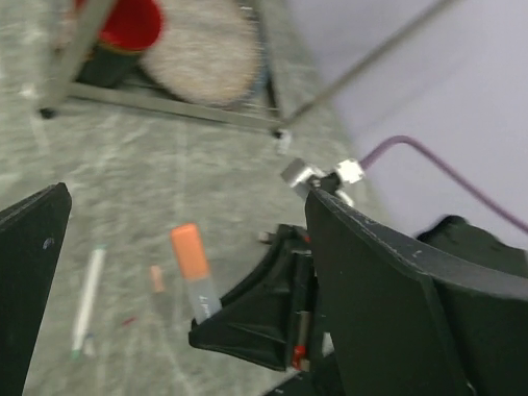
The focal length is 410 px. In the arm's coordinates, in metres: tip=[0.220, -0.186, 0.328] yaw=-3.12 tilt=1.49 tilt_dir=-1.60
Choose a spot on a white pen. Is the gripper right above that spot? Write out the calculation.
White pen: pixel (88, 296)
Where the gripper would land: (10, 327)
Gap right in the picture ≈ 0.064 m
Gap up in the picture ≈ 0.036 m
Picture right, in the arm's axes = (cos(yaw), sin(yaw)) = (cos(-3.12), sin(-3.12)) = (-1.000, -0.022)
Picture up, in the arm's axes = (-sin(yaw), cos(yaw)) = (0.022, -1.000)
Move = gap right * picture right + gap up * picture up = 0.064 * (-1.000, -0.022) + 0.036 * (0.022, -1.000) = (-0.063, -0.037) m
New position = tip + move = (0.220, -0.186) + (-0.063, -0.037) = (0.157, -0.223) m
Length of the move = sqrt((-0.063)^2 + (-0.037)^2) = 0.073 m
Lined up (within 0.02 m)? 0.073 >= 0.02, so no
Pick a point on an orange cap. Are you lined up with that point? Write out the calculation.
Orange cap: pixel (185, 237)
Where the gripper would land: (10, 327)
Gap right in the picture ≈ 0.088 m
Gap up in the picture ≈ 0.055 m
Picture right, in the arm's axes = (cos(yaw), sin(yaw)) = (cos(-3.12), sin(-3.12)) = (-1.000, -0.022)
Picture up, in the arm's axes = (-sin(yaw), cos(yaw)) = (0.022, -1.000)
Move = gap right * picture right + gap up * picture up = 0.088 * (-1.000, -0.022) + 0.055 * (0.022, -1.000) = (-0.087, -0.057) m
New position = tip + move = (0.220, -0.186) + (-0.087, -0.057) = (0.133, -0.243) m
Length of the move = sqrt((-0.087)^2 + (-0.057)^2) = 0.104 m
Lined up (within 0.02 m)? 0.104 >= 0.02, so no
